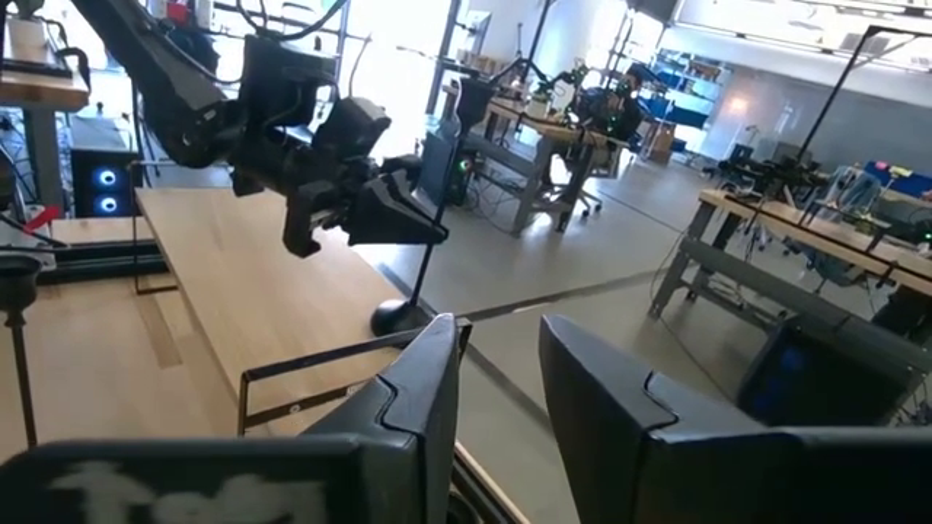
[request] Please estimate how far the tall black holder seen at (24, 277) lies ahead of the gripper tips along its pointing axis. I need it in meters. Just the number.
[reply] 0.186
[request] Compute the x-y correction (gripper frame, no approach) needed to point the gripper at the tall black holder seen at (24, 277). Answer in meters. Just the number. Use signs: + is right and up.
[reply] -0.298, -0.063
